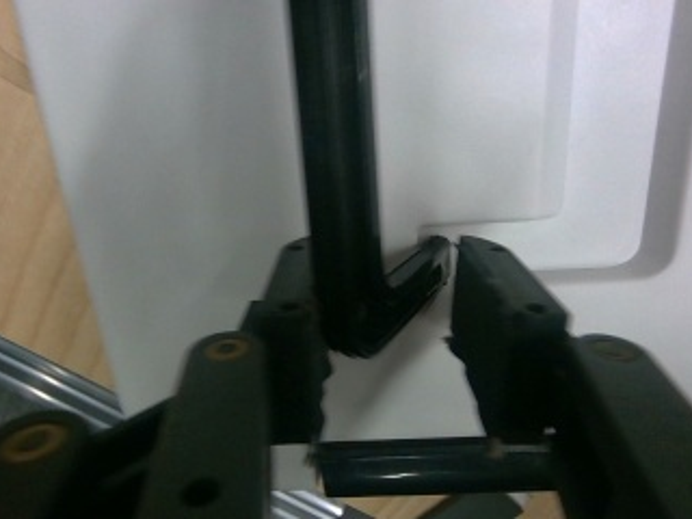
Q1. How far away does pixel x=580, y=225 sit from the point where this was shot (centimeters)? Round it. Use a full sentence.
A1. The camera sees pixel x=580, y=225 at a depth of 11 cm.

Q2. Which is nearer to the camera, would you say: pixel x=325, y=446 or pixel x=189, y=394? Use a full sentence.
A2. Of pixel x=189, y=394 and pixel x=325, y=446, the one nearer the lens is pixel x=189, y=394.

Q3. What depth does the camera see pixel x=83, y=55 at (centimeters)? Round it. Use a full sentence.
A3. In camera coordinates, pixel x=83, y=55 has a depth of 10 cm.

